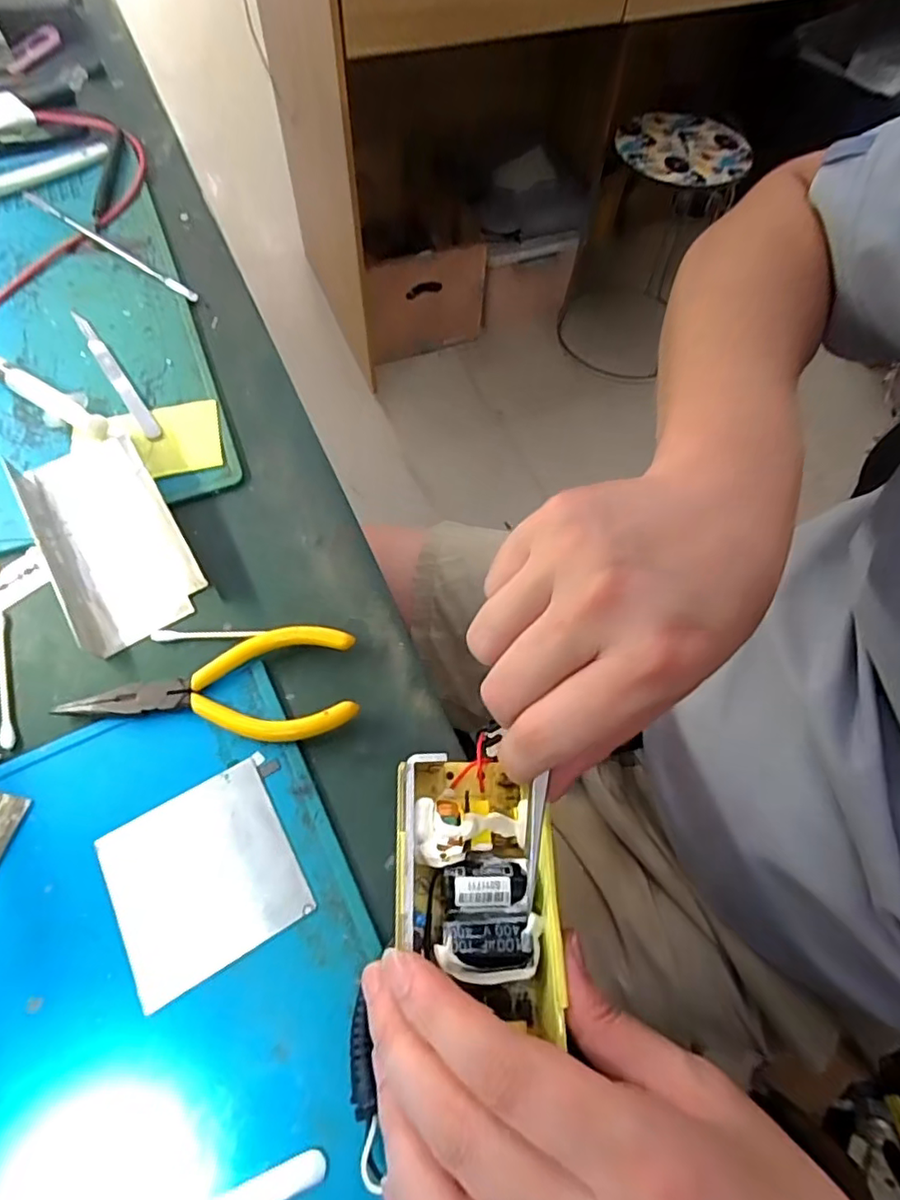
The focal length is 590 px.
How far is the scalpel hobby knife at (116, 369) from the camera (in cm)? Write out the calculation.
Opposite edges: (73, 313), (158, 440)
Actual size across the line of sight ≈ 9.3 cm
Size in the image = sqrt((158 - 73)^2 + (440 - 313)^2) = 153 px
Depth = focal length * actual size / size in the image = 590 * 9.3 / 153 = 35.9 cm
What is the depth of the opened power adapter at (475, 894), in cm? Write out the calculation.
Opposite edges: (487, 732), (513, 1025)
Actual size across the line of sight ≈ 11.1 cm
Size in the image = sqrt((513 - 487)^2 + (1025 - 732)^2) = 294 px
Depth = focal length * actual size / size in the image = 590 * 11.1 / 294 = 22.3 cm
